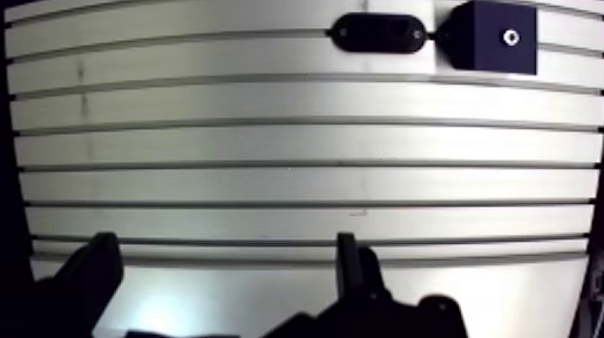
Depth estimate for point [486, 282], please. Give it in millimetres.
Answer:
about 545 mm
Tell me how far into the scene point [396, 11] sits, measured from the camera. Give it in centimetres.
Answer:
about 47.8 cm
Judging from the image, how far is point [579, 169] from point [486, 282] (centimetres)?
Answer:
about 19.8 cm
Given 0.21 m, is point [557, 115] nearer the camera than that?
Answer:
no
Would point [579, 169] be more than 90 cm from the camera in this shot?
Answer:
no
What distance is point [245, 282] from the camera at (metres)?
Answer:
about 0.552 m
